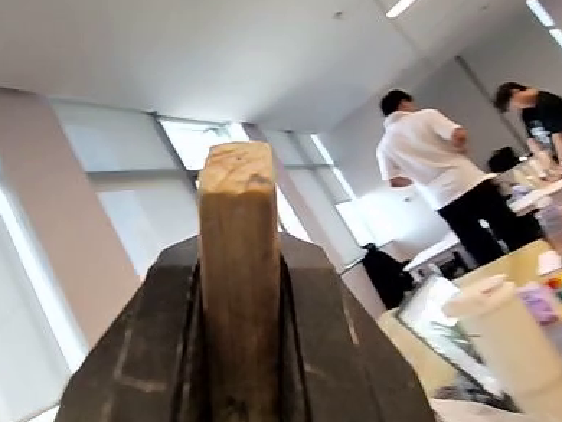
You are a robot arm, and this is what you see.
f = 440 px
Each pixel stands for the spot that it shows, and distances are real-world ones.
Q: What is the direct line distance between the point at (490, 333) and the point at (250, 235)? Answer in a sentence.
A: The point at (250, 235) lies at a distance from the point at (490, 333) of about 605 millimetres.
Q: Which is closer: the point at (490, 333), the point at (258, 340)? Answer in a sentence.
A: Between the point at (490, 333) and the point at (258, 340), the lens is nearest to the point at (258, 340).
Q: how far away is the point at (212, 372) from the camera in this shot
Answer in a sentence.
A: The point at (212, 372) lies at roughly 74 millimetres from the camera.
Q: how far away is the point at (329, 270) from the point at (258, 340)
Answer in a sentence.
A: Measured point to point, the point at (258, 340) and the point at (329, 270) are 18 millimetres apart.
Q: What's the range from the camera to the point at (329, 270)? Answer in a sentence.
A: The picture puts the point at (329, 270) at a depth of 79 millimetres.
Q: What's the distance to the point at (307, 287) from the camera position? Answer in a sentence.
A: The range from the camera to the point at (307, 287) is 73 millimetres.
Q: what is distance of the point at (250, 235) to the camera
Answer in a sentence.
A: Relative to the camera, the point at (250, 235) sits at a depth of 70 millimetres.
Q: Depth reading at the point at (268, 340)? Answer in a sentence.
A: Looking through the camera, the point at (268, 340) is about 73 millimetres away.
